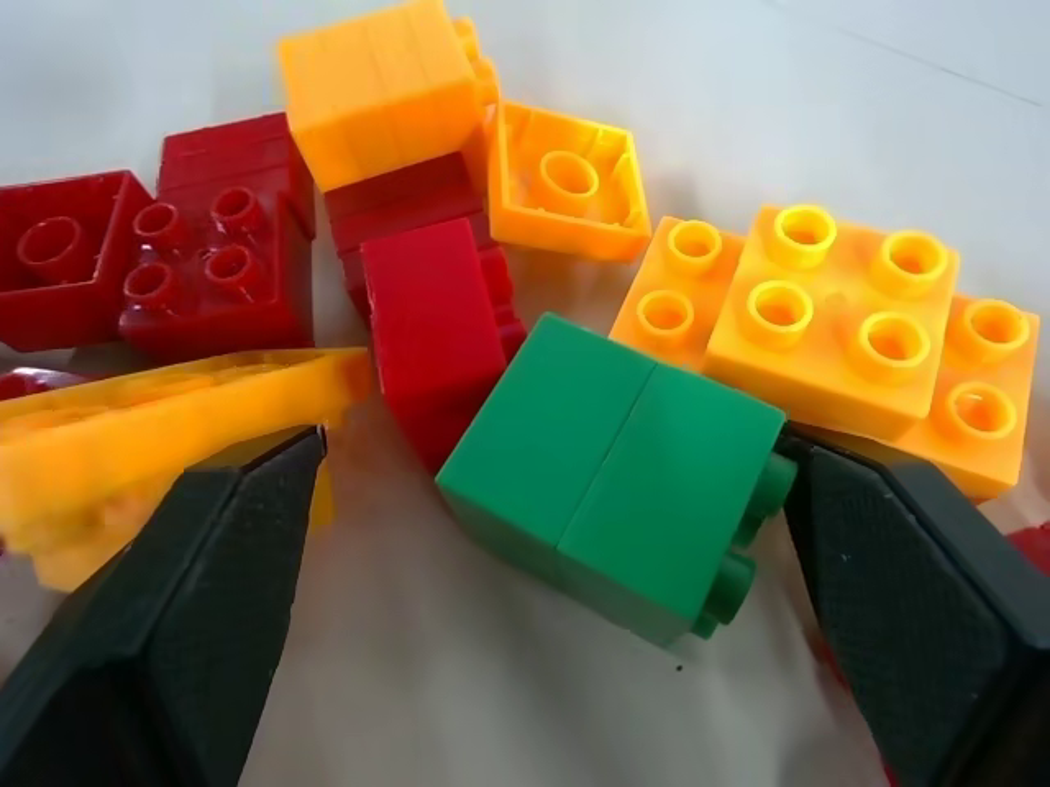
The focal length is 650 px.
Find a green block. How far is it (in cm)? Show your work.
Pixel: (522, 466)
Endpoints: (478, 416), (596, 468)
Apparent size = sqrt((596 - 478)^2 + (468 - 416)^2) = 129 px
True size: about 1.8 cm
Distance from the camera = focal length * true size / apparent size = 650 * 1.8 / 129 = 9.1 cm
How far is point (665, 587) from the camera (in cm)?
7.8
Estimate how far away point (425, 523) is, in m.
0.11
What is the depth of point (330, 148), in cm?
11.7
